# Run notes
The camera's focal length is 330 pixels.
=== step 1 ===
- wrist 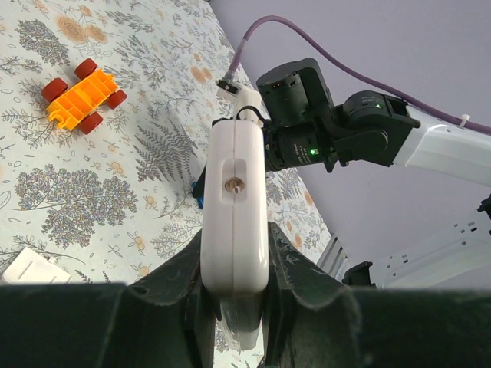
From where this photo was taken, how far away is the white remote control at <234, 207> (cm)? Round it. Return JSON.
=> {"answer_cm": 9}
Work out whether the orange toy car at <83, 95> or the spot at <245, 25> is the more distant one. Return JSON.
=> {"answer": "spot at <245, 25>"}
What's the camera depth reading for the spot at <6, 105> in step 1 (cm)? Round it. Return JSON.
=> {"answer_cm": 33}
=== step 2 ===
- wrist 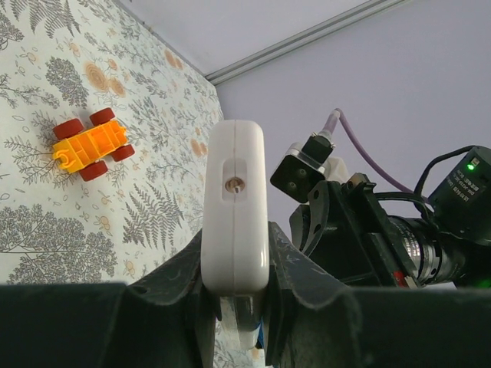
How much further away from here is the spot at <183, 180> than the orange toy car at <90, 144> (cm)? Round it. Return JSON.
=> {"answer_cm": 22}
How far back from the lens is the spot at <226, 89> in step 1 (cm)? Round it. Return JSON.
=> {"answer_cm": 45}
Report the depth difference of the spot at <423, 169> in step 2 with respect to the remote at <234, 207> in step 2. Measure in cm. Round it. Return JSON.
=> {"answer_cm": 69}
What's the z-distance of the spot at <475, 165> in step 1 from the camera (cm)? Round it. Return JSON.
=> {"answer_cm": 36}
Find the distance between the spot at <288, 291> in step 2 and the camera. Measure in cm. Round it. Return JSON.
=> {"answer_cm": 8}
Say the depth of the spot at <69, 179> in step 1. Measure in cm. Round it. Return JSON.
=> {"answer_cm": 35}
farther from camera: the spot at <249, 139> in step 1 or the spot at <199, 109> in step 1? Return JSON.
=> {"answer": "spot at <199, 109> in step 1"}
